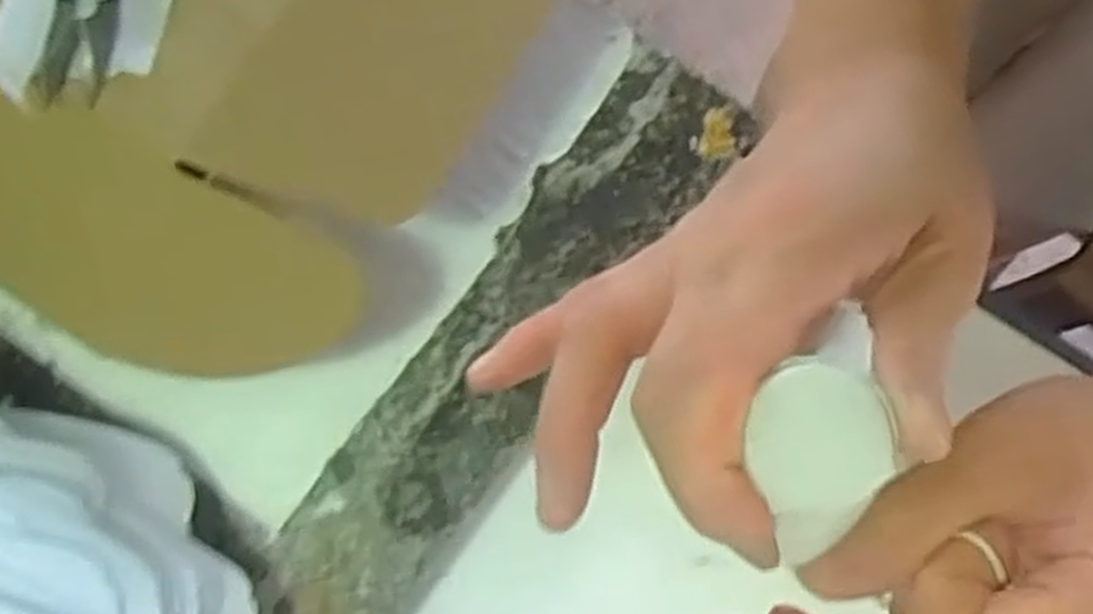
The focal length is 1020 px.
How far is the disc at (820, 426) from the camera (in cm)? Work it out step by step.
Opposite edges: (812, 356), (812, 509)
Actual span ≈ 3.1 cm
Span in the image = 509 − 356 = 153 px
Distance from the camera = focal length × actual span / span in the image = 1020 × 3.1 / 153 = 20.7 cm
